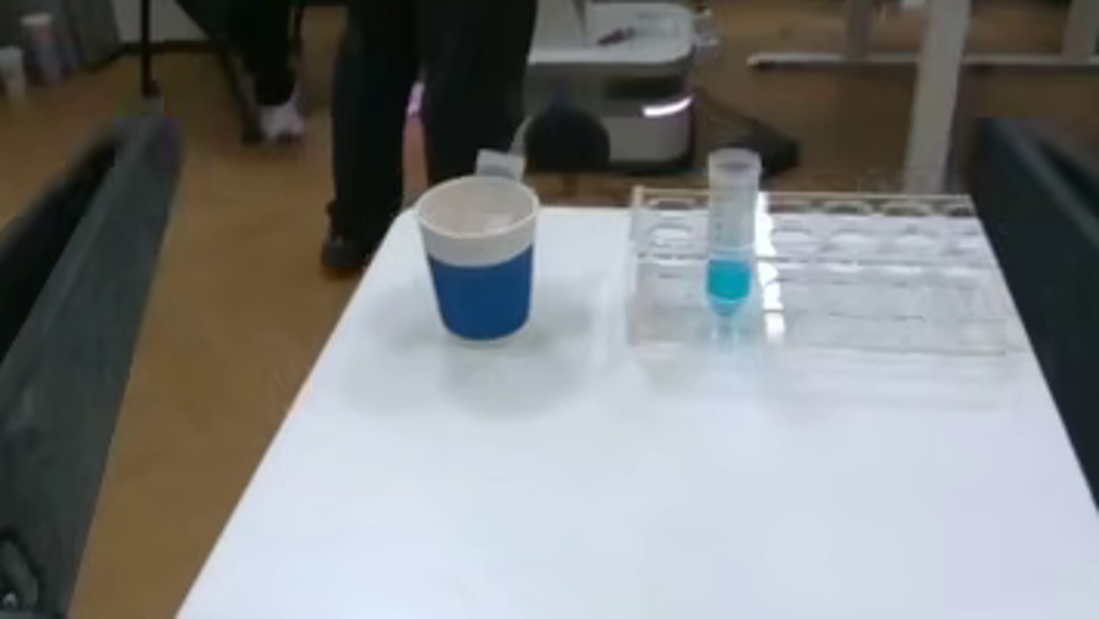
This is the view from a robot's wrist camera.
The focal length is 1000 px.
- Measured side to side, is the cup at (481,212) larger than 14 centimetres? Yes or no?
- No
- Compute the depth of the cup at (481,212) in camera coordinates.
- 65.1 centimetres
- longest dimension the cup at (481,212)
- 10.6 centimetres
